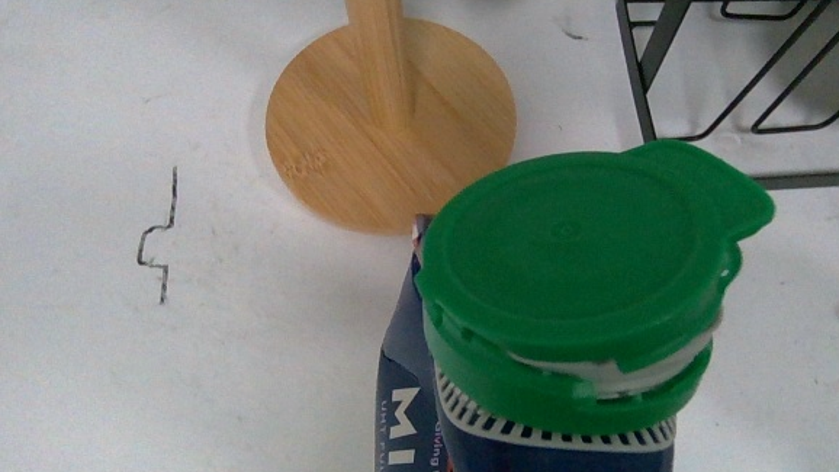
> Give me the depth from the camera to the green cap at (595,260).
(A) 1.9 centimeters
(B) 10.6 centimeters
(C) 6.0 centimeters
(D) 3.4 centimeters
C
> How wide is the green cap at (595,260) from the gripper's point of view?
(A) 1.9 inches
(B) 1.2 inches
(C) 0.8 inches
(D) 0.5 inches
B
